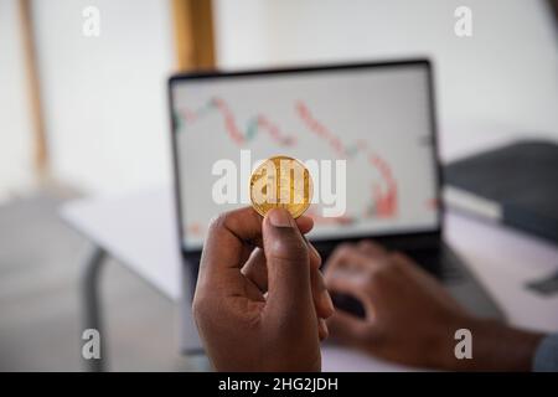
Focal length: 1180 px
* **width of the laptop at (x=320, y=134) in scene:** 32.7 cm
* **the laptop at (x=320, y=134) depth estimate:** 134.1 cm
